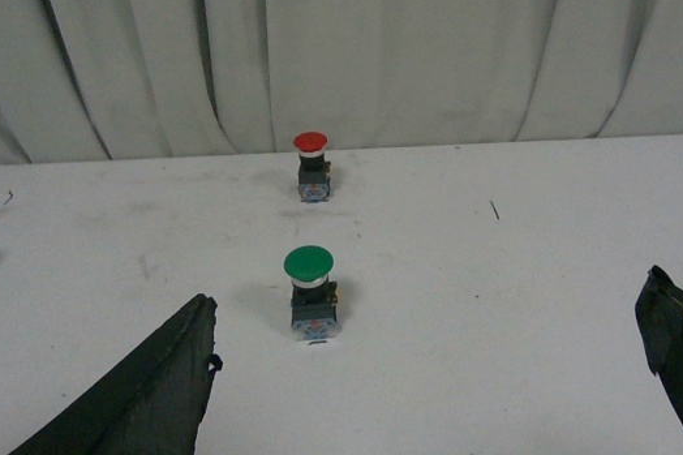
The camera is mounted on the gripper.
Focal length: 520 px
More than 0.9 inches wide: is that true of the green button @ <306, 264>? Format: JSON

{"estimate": true}

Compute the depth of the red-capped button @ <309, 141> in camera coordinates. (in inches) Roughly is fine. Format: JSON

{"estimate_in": 23}

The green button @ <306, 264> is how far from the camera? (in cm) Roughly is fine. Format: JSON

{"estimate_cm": 40}

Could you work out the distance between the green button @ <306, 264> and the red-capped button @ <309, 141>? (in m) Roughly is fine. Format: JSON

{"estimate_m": 0.21}

